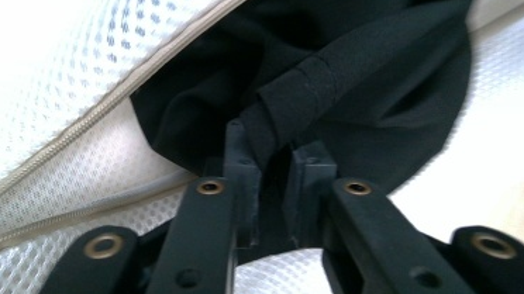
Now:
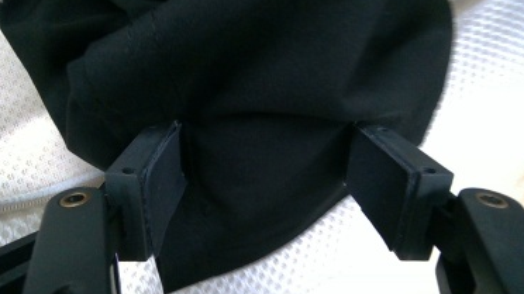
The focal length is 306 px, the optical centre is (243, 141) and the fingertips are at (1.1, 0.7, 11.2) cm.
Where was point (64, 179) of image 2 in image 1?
[147, 180]
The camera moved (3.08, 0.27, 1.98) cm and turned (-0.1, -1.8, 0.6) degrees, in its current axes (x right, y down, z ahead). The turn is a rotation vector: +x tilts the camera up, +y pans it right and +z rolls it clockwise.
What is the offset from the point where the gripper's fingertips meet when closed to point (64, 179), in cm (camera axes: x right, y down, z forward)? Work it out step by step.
Same point in image 1: (147, 180)
Lens distortion: small
Without the rotation = (147, 180) rotated by (0.1, 1.8, -0.6) degrees = (158, 180)
Parallax in x = 158 − 64 = 94 px
Pixels from centre = 158 − 243 = -85 px
Depth = (focal length × move right − pixels from centre × move ahead) / parallax = (306 × 3.08 − (-85) × 1.98) / 94 = (942.48 − (-168.3)) / 94 = 1110.78 / 94 = 11.8 cm
Right of the camera = (x − centre x) × depth / focal length = (64 − 243) × 11.8 / 306 = -6.9 cm
Down from the camera = (y − centre y) × depth / focal length = (179 − 141) × 11.8 / 306 = 1.5 cm
Offset = (right, down, depth) − fingertips = (-6.9, 1.5, 11.8) − (1.1, 0.7, 11.2) = (-8.0, 0.8, 0.6) cm
Would the fingertips close on that exact spot? no
